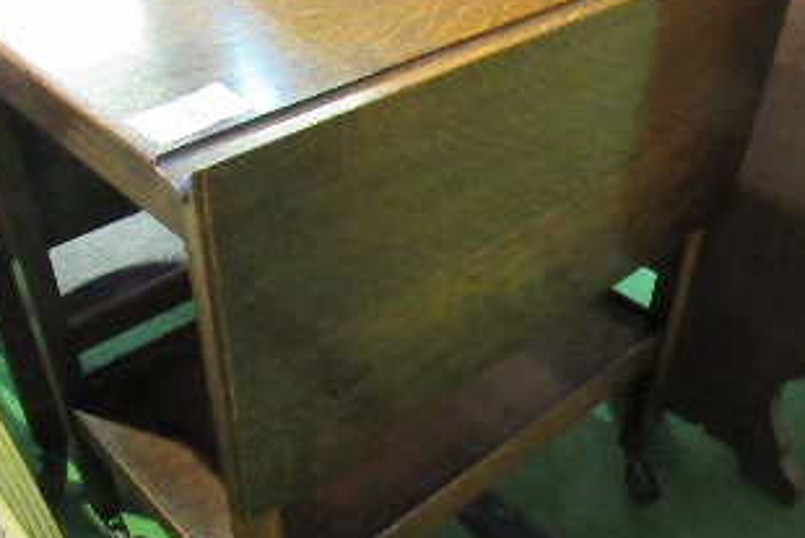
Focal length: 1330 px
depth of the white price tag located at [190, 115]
About 953mm.

